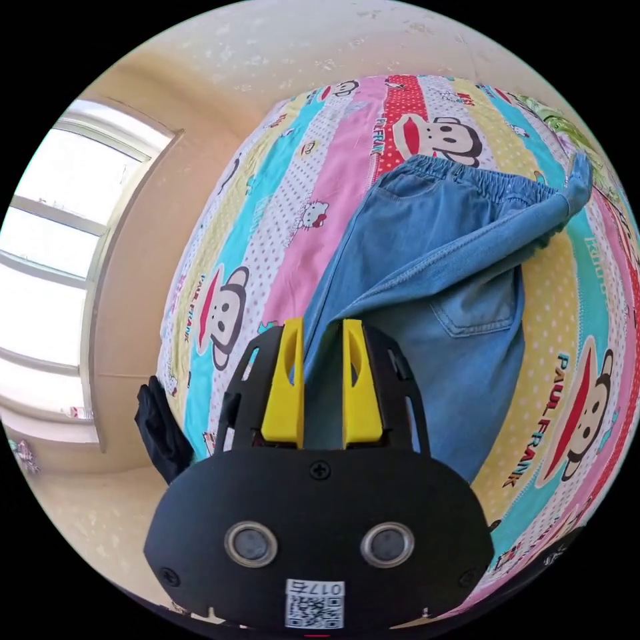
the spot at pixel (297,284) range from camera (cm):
24.7
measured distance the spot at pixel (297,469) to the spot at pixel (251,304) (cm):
27.9
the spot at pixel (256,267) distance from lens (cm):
30.1
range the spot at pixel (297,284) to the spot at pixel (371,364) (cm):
18.5
